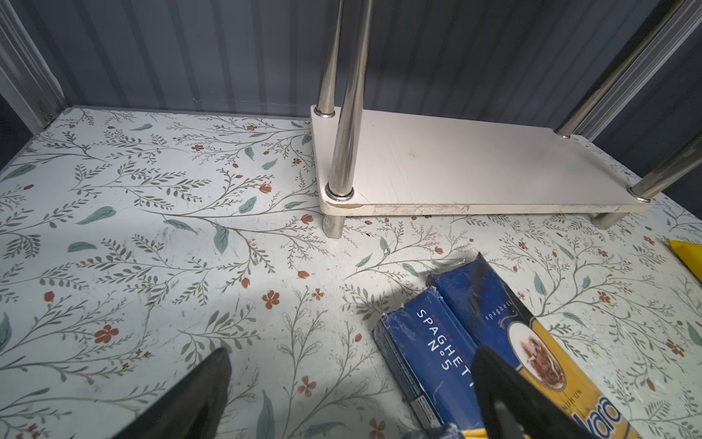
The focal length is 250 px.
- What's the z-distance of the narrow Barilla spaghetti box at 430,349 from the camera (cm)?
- About 19.6 cm
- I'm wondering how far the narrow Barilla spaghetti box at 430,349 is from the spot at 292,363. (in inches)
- About 4.5 in
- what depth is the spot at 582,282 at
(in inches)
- About 12.9 in
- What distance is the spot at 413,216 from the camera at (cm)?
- About 35.1 cm
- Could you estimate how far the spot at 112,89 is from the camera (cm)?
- About 40.7 cm
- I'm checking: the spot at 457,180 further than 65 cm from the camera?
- No
